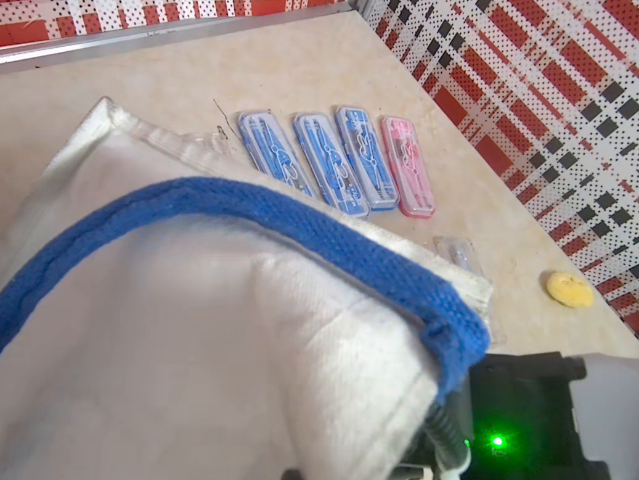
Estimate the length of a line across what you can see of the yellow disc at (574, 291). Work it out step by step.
Physical span: about 7.0 cm
Opposite edges: (547, 278), (593, 301)
Apparent span = sqrt((593 - 547)^2 + (301 - 278)^2) = 51 px
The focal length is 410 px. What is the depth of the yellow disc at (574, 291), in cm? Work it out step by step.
Depth = focal length * physical span / apparent span = 410 * 7.0 / 51 = 56.3 cm
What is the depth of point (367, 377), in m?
0.092
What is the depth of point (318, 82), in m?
0.626
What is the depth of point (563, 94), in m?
0.627
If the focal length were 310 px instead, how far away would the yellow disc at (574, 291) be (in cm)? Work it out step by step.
Depth = focal length * physical span / apparent span = 310 * 7.0 / 51 = 42.5 cm
